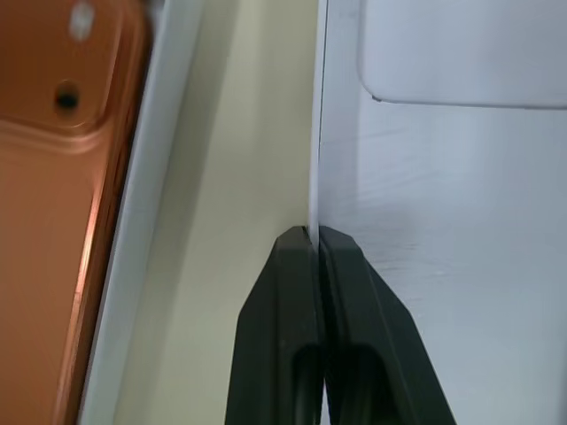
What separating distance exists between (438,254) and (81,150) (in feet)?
0.334

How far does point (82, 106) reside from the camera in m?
0.087

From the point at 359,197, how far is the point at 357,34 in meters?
0.047

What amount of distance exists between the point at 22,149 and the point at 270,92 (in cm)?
7.2

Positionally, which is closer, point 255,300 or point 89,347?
point 255,300

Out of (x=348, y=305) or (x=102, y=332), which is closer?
(x=348, y=305)

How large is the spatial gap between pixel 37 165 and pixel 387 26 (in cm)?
10.3

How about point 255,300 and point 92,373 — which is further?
point 92,373

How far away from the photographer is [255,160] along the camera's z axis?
113 mm

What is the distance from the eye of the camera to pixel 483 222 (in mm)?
101

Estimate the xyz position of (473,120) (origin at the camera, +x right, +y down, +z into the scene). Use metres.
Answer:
(0.057, -0.027, 0.101)

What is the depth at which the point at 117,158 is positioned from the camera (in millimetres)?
90

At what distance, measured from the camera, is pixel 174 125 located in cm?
11.1

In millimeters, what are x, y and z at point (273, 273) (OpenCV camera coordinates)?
(-1, 13, 73)

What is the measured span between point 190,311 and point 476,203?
95mm

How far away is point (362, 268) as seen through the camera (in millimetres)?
72

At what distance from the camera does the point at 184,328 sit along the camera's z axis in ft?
0.382

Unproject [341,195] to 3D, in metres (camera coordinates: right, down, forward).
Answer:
(0.018, -0.005, 0.100)

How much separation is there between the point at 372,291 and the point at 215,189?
0.212ft

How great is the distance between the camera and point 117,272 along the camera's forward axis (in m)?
0.096

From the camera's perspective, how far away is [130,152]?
0.093 m
